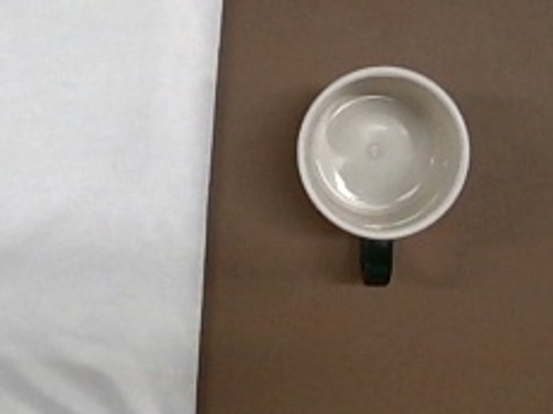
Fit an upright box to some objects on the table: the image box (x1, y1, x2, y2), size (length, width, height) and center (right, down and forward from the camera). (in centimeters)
- white mug: [297, 67, 469, 285]; [10.7, 10.2, 5.8]; [6.3, -2.9, 56.0] cm

